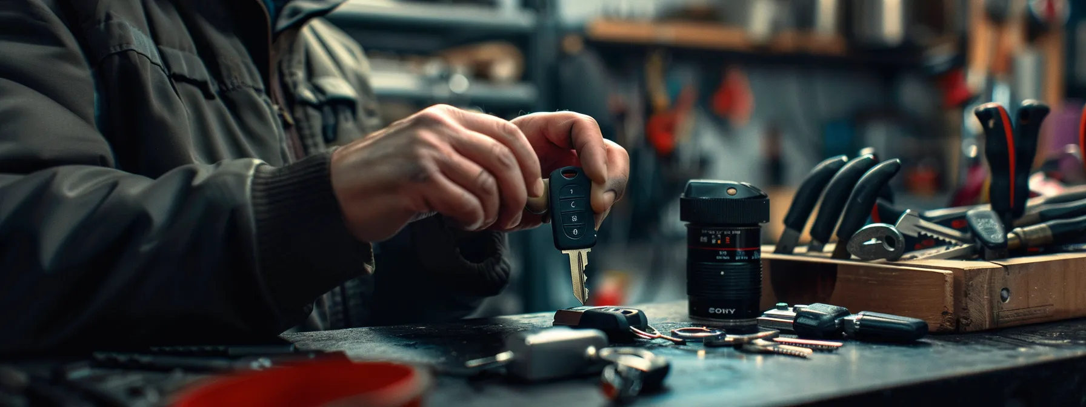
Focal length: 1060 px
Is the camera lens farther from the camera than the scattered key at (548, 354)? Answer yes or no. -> yes
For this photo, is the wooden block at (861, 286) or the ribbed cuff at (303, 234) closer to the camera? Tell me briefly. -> The closer one is the ribbed cuff.
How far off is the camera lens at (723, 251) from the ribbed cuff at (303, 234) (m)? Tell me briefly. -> I get 0.351 m.
